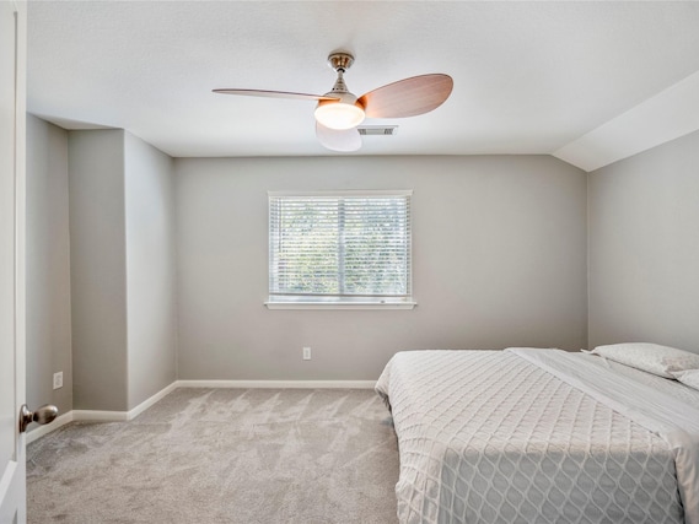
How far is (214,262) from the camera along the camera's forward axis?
380cm

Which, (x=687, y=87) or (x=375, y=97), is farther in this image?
(x=687, y=87)

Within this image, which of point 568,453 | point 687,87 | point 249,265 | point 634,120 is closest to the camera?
point 568,453

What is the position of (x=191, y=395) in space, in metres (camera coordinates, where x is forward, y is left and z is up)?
(3.54, 1.55, -1.31)

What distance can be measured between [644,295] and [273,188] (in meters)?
3.50

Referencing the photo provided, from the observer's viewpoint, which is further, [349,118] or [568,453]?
[349,118]

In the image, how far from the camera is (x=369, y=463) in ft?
7.61

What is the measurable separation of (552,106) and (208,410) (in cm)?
366

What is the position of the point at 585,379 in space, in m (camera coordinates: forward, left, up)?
(2.10, -1.40, -0.70)

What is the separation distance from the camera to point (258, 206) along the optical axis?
12.4 ft

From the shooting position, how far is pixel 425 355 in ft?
9.05

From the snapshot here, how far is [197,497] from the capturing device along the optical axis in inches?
79.8

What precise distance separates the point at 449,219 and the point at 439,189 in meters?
0.32

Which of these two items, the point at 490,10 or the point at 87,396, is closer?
the point at 490,10

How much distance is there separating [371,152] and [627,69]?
82.8 inches

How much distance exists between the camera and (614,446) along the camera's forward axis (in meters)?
1.39

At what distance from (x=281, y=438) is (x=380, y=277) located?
1.76 metres

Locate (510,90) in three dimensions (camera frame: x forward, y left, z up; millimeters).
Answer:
(2270, -1029, 1099)

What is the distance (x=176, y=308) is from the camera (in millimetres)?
3804

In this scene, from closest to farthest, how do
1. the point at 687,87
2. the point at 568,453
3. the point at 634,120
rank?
the point at 568,453 < the point at 687,87 < the point at 634,120

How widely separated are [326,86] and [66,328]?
2.86 m

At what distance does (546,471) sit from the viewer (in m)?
1.36

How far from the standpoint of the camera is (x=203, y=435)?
273 cm
